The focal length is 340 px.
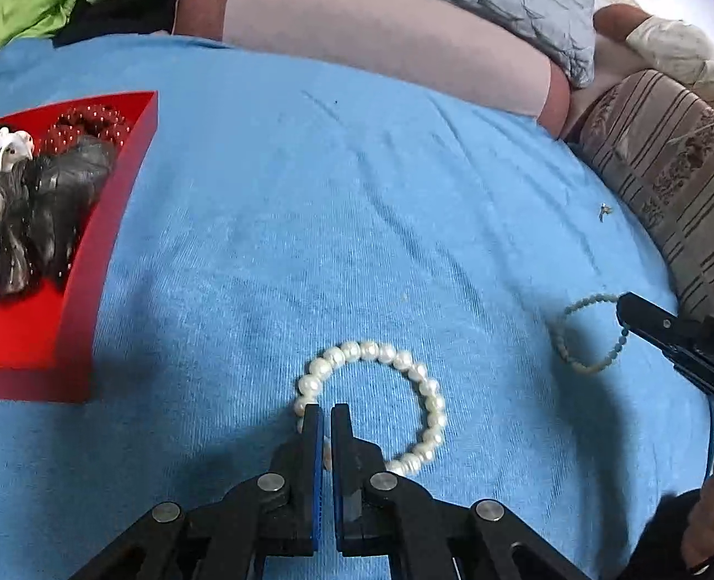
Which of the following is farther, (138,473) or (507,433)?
(507,433)

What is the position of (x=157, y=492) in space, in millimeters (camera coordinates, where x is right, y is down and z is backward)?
(-73, 73, -92)

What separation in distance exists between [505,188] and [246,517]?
365mm

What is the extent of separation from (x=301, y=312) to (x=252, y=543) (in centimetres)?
11.8

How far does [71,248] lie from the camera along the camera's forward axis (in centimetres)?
10.5

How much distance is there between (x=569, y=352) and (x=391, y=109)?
0.32 metres

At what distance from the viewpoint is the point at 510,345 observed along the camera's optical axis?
0.642ft

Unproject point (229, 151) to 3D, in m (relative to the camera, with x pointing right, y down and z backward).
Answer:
(-0.093, -0.107, -0.228)

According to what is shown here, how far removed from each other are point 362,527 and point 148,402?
9.9cm

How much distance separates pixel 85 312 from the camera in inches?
4.28

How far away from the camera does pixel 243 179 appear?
0.21 meters

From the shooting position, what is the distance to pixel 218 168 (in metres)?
0.21

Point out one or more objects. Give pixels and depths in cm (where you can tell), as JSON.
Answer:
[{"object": "small earring", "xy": [606, 210], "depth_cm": 44.7}, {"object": "white pearl bracelet", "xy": [385, 355]}, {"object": "green bracelet", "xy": [578, 344]}, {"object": "blue sheet", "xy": [331, 206], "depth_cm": 22.1}, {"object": "striped cushion", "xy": [688, 189]}, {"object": "red tray", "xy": [93, 252], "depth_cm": 11.9}]

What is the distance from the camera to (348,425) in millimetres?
102

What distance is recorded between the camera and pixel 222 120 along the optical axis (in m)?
0.26

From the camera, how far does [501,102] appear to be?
0.56 metres

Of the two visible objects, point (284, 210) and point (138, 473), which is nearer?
point (138, 473)

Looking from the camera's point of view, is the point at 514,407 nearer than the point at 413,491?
No
